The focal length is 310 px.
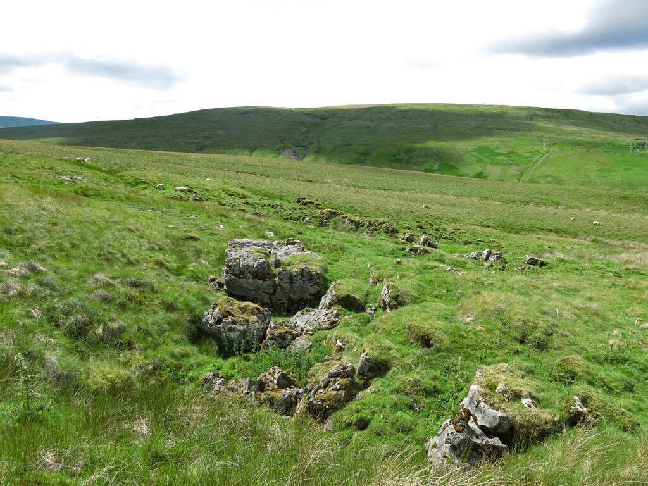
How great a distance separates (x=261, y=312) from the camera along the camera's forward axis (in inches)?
484

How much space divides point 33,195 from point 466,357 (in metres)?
23.6

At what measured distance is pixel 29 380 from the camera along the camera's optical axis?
18.0 feet

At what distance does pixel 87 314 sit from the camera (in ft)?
31.6

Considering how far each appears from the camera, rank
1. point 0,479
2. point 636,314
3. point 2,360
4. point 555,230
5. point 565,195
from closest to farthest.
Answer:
1. point 0,479
2. point 2,360
3. point 636,314
4. point 555,230
5. point 565,195

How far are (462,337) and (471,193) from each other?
63189 millimetres

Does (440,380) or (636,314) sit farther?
(636,314)

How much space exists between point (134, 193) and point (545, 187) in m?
89.1

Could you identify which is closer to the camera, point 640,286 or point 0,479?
point 0,479

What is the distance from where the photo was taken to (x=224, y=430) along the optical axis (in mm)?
4688

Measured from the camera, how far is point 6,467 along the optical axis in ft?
10.4

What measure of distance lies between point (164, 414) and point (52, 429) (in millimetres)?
1366

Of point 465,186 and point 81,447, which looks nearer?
point 81,447

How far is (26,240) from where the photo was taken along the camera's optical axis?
496 inches

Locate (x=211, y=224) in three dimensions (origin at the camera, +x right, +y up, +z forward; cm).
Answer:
(-809, 130, 2267)

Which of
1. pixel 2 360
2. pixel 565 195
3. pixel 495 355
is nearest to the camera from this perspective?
pixel 2 360

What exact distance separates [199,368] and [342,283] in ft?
21.5

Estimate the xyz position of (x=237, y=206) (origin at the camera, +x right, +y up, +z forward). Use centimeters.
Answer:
(-834, 351, 3039)

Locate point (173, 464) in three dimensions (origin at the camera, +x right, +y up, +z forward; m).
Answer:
(-1.84, -2.72, 3.86)

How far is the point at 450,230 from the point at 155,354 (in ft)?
95.7

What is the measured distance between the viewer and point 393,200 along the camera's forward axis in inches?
1891

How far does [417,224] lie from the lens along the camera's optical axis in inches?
1264

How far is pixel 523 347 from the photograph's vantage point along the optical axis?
30.0ft
